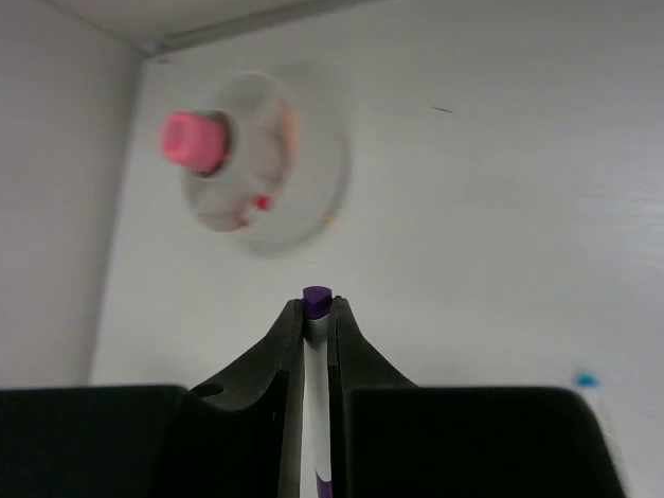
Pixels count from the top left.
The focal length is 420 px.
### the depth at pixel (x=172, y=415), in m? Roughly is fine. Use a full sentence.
In camera coordinates, pixel (x=172, y=415) has a depth of 0.03 m.

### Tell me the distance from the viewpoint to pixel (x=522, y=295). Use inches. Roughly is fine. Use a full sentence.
In this image, the depth of pixel (x=522, y=295) is roughly 13 in.

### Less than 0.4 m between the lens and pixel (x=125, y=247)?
No

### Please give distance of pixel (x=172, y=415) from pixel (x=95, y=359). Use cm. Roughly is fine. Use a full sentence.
From pixel (x=172, y=415) to pixel (x=95, y=359) it is 75 cm.

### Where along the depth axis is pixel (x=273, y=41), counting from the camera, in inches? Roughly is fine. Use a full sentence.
Measured from the camera, pixel (x=273, y=41) is 20 in away.

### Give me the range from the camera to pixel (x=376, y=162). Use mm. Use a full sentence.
Measured from the camera, pixel (x=376, y=162) is 408 mm away.

